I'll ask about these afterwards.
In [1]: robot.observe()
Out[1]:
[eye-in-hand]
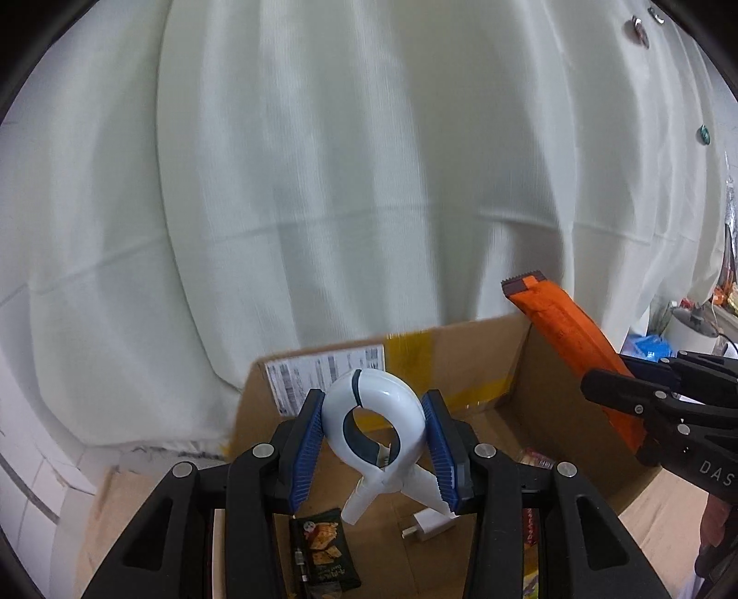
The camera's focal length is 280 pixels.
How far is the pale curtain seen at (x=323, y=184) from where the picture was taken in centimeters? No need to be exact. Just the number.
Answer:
22
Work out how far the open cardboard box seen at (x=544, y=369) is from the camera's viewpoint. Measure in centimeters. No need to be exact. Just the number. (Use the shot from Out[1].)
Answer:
30
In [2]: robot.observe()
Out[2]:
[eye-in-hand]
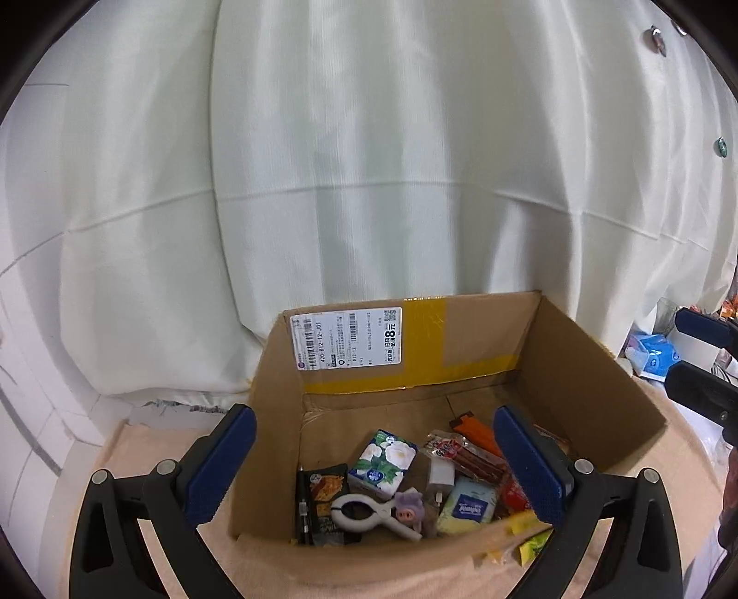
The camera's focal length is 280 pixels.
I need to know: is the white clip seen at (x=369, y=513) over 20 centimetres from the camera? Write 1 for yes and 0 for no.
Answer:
1
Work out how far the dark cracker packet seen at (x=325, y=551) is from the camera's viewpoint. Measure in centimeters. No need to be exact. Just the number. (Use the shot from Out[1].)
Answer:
22
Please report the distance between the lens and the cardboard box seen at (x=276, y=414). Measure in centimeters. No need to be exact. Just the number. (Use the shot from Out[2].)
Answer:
24
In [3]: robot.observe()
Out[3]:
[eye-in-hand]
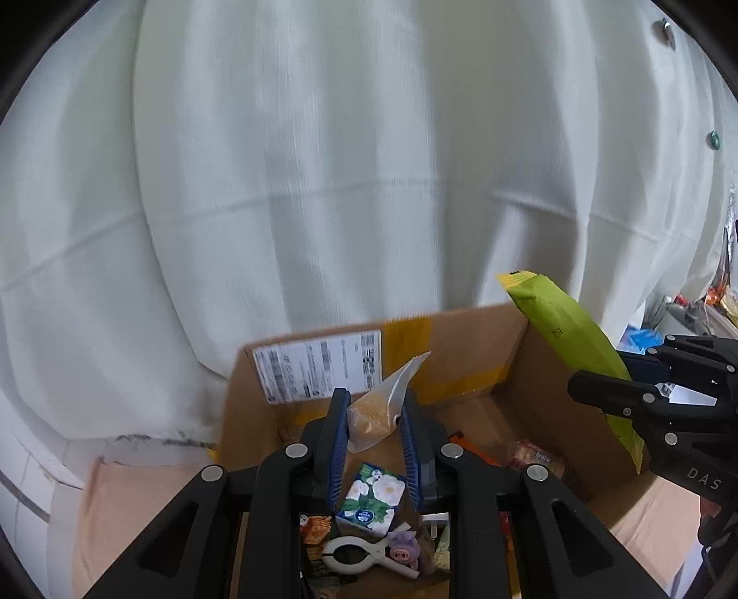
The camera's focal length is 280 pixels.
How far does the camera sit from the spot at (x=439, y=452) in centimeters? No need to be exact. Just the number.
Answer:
8
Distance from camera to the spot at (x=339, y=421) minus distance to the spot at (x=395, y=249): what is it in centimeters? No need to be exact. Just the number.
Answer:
-19
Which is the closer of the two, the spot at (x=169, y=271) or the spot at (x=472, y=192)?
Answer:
spot at (x=169, y=271)
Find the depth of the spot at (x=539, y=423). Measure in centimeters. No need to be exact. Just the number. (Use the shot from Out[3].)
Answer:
28
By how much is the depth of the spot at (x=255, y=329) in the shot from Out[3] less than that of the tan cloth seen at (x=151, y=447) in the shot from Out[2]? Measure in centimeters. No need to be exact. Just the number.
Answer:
4
